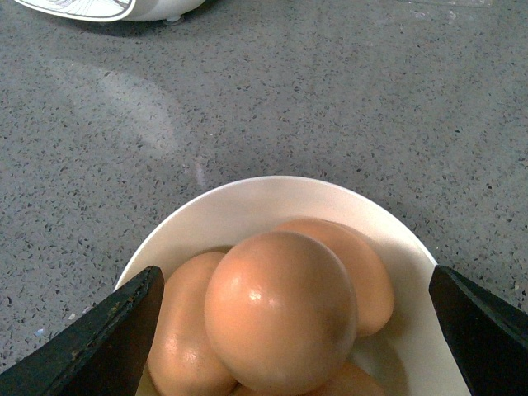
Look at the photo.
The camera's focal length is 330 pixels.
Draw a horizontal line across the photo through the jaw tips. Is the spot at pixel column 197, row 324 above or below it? below
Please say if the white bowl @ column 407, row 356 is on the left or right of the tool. right
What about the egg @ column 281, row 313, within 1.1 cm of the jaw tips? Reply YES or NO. NO
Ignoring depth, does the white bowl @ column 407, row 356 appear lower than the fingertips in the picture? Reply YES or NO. YES
